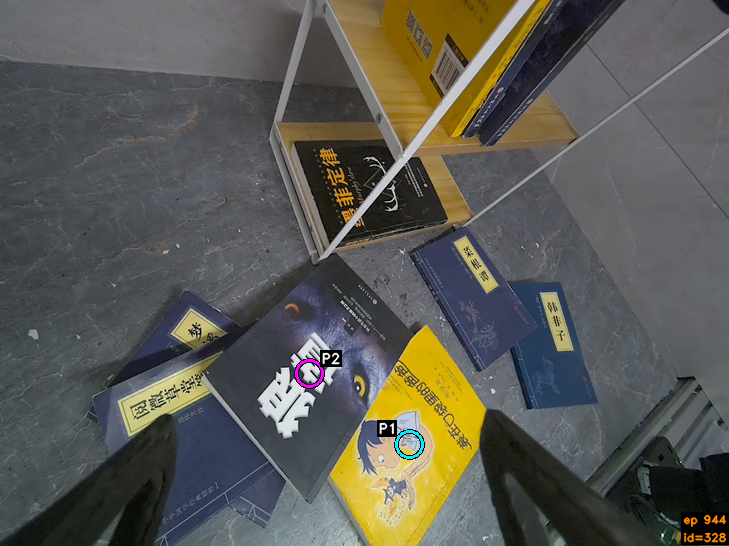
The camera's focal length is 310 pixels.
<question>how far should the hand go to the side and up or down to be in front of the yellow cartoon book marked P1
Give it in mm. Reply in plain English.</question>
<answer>Move the gripper 92 millimeters to the right and 239 millimeters down.</answer>
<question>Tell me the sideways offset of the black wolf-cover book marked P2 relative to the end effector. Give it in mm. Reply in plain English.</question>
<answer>That's 18 millimeters to the left.</answer>
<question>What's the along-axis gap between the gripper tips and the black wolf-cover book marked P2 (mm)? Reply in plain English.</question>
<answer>172 millimeters.</answer>
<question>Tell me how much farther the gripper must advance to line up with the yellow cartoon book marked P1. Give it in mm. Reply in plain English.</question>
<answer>Roughly 157 millimeters ahead of the tips.</answer>
